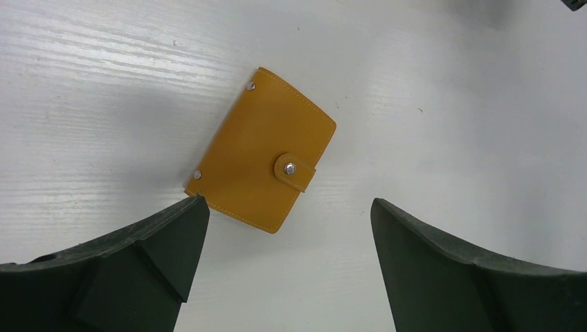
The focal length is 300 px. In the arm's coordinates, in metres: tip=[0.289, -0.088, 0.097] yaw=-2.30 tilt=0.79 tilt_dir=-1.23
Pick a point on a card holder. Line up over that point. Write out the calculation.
Card holder: pixel (253, 176)
Where the gripper would land: (246, 171)
Offset right in the picture ≈ 0.005 m
Offset up in the picture ≈ -0.005 m
Picture right, in the arm's axes = (cos(yaw), sin(yaw)) = (cos(-2.30), sin(-2.30)) = (-0.666, -0.746)
Picture up, in the arm's axes = (-sin(yaw), cos(yaw)) = (0.746, -0.666)
Move = offset right × picture right + offset up × picture up = 0.005 × (-0.666, -0.746) + (-0.005) × (0.746, -0.666) = (-0.007, 0.000) m
New position = tip + move = (0.289, -0.088) + (-0.007, 0.000) = (0.282, -0.088) m
Distance to move = √((-0.007)² + 0.000²) = 0.007 m
Lined up to begin with (within 0.02 m)? 0.007 < 0.02, so yes
